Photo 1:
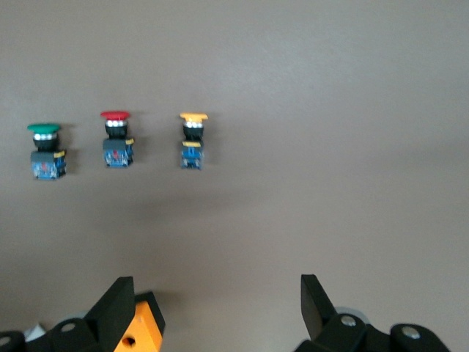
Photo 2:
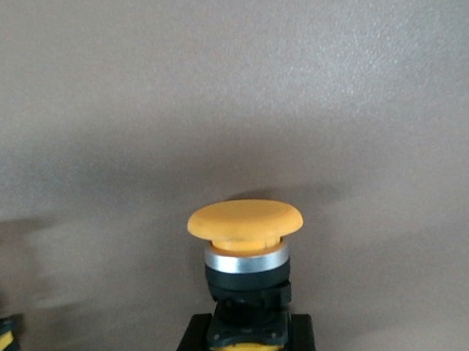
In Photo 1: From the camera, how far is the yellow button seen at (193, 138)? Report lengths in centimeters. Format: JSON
{"estimate_cm": 40.3}
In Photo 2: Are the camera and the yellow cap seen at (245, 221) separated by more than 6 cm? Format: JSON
{"estimate": true}
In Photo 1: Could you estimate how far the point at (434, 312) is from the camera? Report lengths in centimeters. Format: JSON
{"estimate_cm": 52.2}
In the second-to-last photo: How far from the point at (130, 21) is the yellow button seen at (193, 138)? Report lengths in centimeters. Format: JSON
{"estimate_cm": 18.0}
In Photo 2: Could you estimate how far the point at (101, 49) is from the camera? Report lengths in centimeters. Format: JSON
{"estimate_cm": 16.1}
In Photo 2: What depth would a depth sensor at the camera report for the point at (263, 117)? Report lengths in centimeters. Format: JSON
{"estimate_cm": 16.0}
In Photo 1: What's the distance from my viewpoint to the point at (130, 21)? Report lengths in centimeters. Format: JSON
{"estimate_cm": 38.5}
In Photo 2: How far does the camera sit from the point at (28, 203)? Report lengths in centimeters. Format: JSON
{"estimate_cm": 17.2}
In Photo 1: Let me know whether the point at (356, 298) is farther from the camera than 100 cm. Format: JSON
{"estimate": false}
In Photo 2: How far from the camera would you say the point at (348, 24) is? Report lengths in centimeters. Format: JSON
{"estimate_cm": 15.2}
